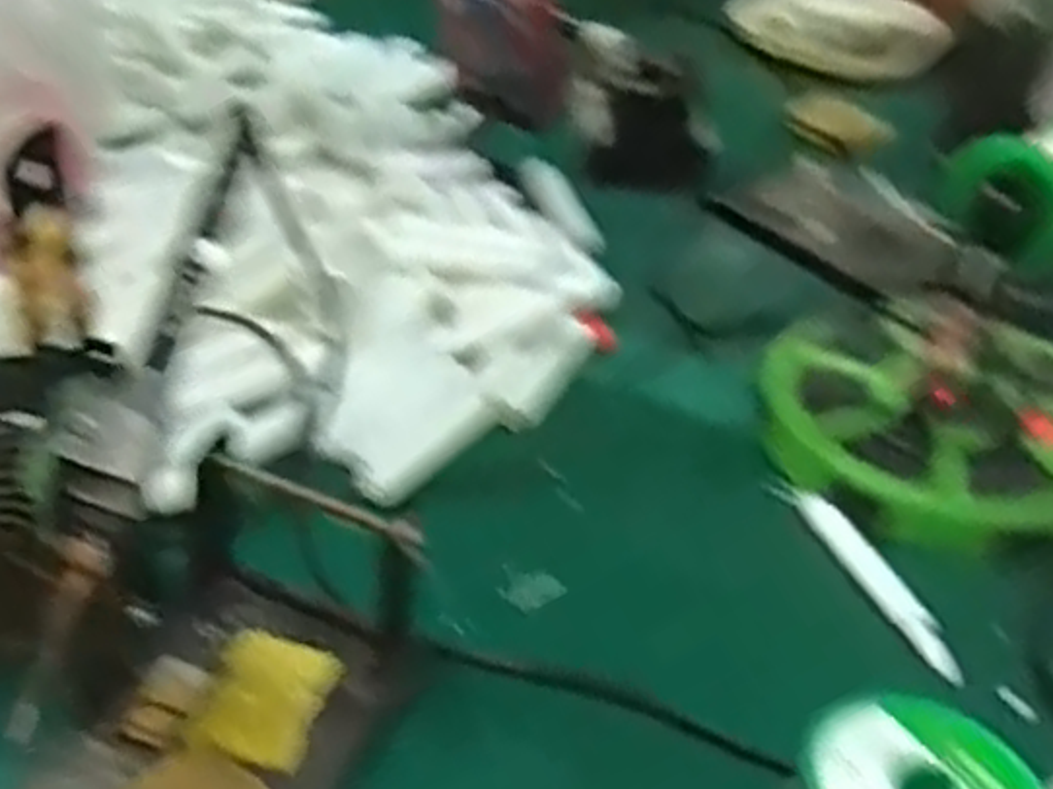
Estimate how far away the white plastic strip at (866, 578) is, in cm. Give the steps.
Opposite edges: (787, 487), (964, 685)
True size: about 11.7 cm
Size in the image = sqrt((964 - 787)^2 + (685 - 487)^2) = 266 px
Focal length: about 1310 px
Distance from the camera = focal length * true size / size in the image = 1310 * 11.7 / 266 = 57.6 cm
